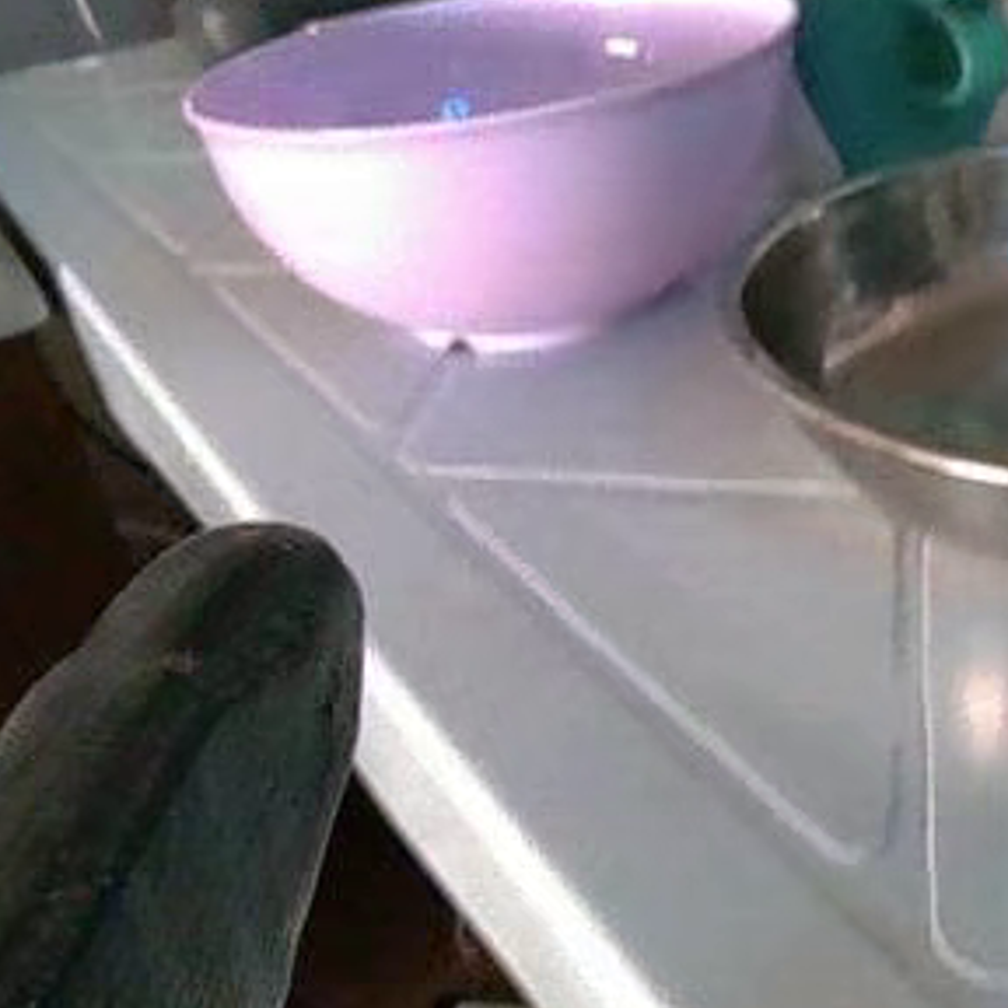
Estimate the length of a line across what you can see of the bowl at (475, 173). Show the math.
Actual span ≈ 12.1 cm
Edge pixels: (238, 211), (780, 126)
Span in pixels = √((780 − 238)² + (211 − 126)²) = 549 px
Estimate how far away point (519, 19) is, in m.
0.39
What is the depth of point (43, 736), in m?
0.07
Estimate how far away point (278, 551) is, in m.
0.09
